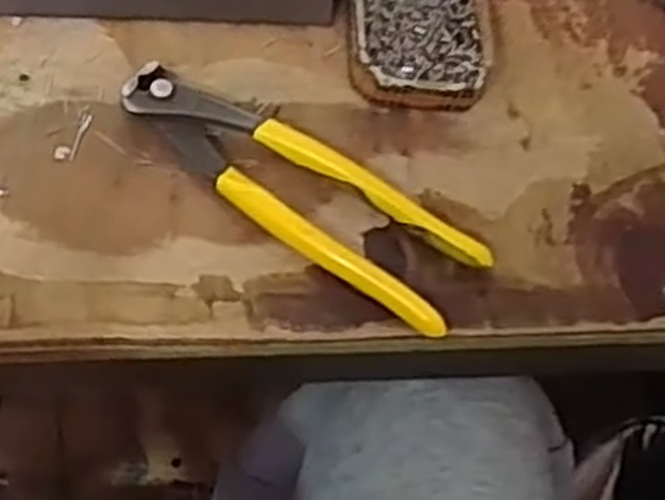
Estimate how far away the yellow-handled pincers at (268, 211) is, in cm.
41.7
